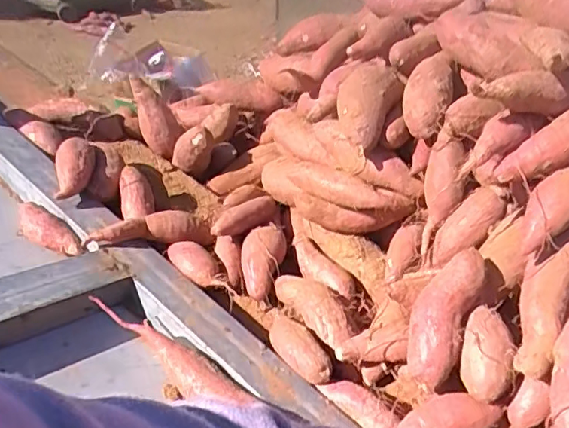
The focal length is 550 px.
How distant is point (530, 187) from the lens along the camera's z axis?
0.517 metres

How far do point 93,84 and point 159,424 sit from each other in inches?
94.09

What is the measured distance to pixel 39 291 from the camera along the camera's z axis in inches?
20.59

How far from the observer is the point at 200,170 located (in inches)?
32.72

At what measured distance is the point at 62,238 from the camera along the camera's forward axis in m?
0.620

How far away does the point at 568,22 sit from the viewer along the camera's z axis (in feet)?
1.957

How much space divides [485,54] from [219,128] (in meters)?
0.427

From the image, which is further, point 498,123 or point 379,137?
point 379,137

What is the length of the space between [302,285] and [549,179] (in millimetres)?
275

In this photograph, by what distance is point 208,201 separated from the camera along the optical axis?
76.9 cm

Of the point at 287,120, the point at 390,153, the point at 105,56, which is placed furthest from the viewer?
the point at 105,56

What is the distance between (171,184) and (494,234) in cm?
44.6

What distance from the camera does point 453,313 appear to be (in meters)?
0.496

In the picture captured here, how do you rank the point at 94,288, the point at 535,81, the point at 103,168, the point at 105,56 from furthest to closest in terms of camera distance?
the point at 105,56 > the point at 103,168 > the point at 94,288 > the point at 535,81

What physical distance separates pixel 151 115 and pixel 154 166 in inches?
3.09

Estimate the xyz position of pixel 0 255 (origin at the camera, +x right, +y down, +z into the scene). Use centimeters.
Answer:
(-31.7, 4.7, 61.4)

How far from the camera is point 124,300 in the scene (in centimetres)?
58.8

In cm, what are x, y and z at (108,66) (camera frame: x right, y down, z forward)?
(-75.3, -63.1, 236.1)

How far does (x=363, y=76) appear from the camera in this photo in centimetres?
61.8

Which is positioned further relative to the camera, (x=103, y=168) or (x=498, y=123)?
(x=103, y=168)

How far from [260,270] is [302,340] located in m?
0.107

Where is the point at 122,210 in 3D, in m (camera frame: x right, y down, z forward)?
(-0.201, -0.004, 0.684)

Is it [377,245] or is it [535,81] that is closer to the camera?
[535,81]
